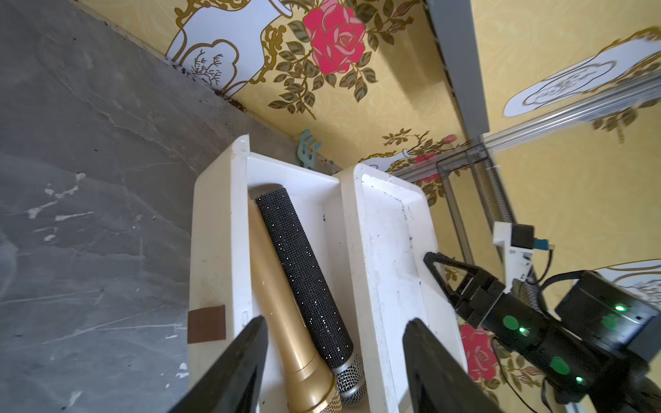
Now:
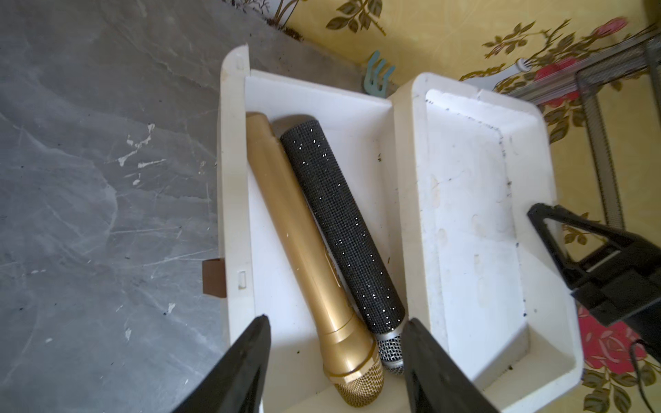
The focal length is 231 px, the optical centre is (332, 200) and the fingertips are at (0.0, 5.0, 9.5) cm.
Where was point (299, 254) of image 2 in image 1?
[272, 299]
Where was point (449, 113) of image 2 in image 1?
[373, 189]
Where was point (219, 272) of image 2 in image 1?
[214, 317]
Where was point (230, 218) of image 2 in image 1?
[235, 264]
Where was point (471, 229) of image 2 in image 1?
[393, 271]
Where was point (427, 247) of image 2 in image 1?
[370, 284]
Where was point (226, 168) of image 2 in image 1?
[232, 223]
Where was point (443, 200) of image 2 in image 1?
[375, 250]
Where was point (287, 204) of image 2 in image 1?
[264, 257]
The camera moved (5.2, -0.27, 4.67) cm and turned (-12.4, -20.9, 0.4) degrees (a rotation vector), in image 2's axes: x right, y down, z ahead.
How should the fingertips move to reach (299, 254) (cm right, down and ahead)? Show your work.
Same point in image 1: (272, 299)
Lens distortion: small
Corrected for the turn = (272, 299) rotated by (12.4, 20.9, -0.4) degrees = (359, 242)
Parallax in x = 359 − 299 = 60 px
Pixels from centre = 359 − 332 = 27 px
Depth = (focal length × move right − pixels from centre × move ahead) / parallax = (231 × 5.2 − 27 × 4.67) / 60 = (1201.2 − 126.09) / 60 = 1075.11 / 60 = 17.9 cm
Right of the camera ≈ -2.5 cm
Down from the camera ≈ 3.9 cm
From the fingertips = (right, down, depth) − fingertips = (-2.5, 3.9, 17.9) − (0.0, 5.0, 9.5) = (-2.5, -1.1, 8.4) cm
Would the fingertips close on that exact spot? no
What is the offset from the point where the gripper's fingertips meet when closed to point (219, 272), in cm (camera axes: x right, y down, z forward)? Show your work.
Same point in image 1: (214, 317)
Lens distortion: small
Corrected for the turn = (214, 317) rotated by (12.4, 20.9, -0.4) degrees = (313, 252)
Parallax in x = 313 − 219 = 94 px
Pixels from centre = 313 − 332 = -19 px
Depth = (focal length × move right − pixels from centre × move ahead) / parallax = (231 × 5.2 − (-19) × 4.67) / 94 = (1201.2 − (-88.73)) / 94 = 1289.93 / 94 = 13.7 cm
Right of the camera ≈ -6.7 cm
Down from the camera ≈ 4.0 cm
From the fingertips = (right, down, depth) − fingertips = (-6.7, 4.0, 13.7) − (0.0, 5.0, 9.5) = (-6.7, -1.0, 4.2) cm
Would the fingertips close on that exact spot? no
